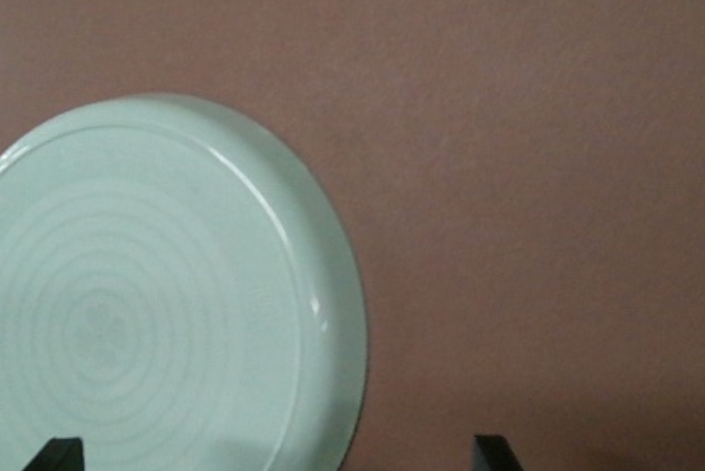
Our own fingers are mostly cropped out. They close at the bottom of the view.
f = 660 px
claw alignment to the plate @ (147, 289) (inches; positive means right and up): -1.9, 1.1
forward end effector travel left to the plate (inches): 2.5
